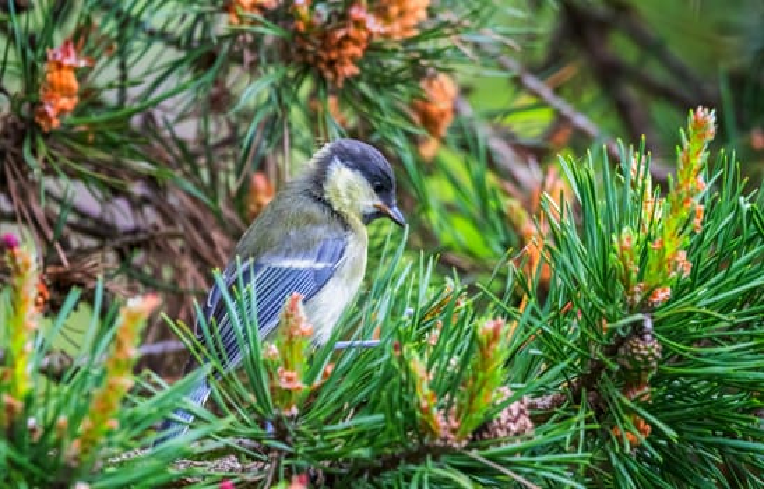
1. I'm wondering whether the bird is less wide than 0.08 metres. Write 1 for yes and 0 for no.
1
2. Estimate the physical length of the orange pine cone bud at pixel <59, 85> from the picture. Measure in metres.
0.030 metres
3. Need depth of the bird from the camera. Measure in metres.
0.647 metres
